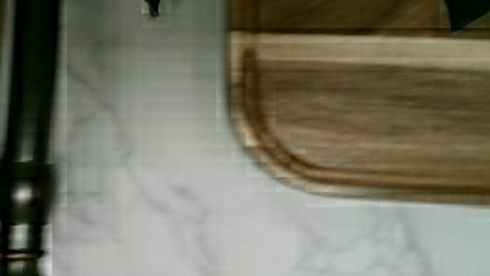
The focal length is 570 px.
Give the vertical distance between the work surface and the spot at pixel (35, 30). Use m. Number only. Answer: 0.082
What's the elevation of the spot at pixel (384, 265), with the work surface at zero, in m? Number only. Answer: 0.000
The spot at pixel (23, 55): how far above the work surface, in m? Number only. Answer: 0.083
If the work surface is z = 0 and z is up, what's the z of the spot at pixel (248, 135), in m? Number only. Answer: 0.016
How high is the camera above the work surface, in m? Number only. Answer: 0.331
